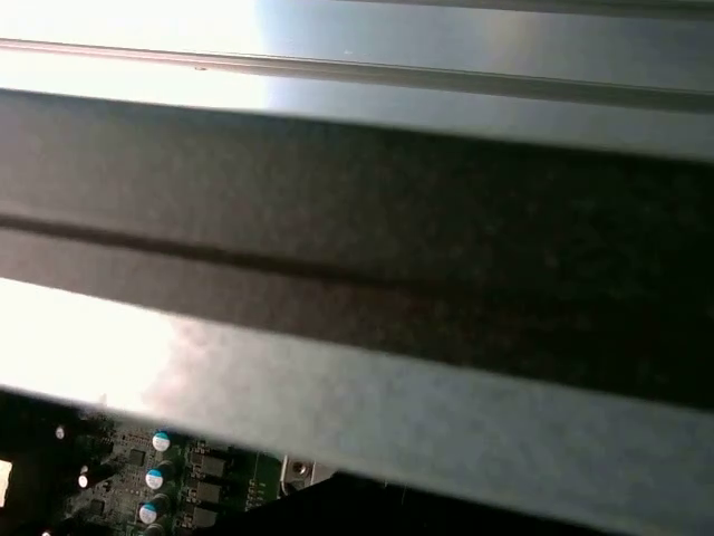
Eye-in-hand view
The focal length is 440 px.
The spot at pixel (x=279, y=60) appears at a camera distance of twenty centimetres.
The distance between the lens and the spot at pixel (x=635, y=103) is eighteen centimetres.
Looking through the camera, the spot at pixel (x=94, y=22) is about twenty-two centimetres away.
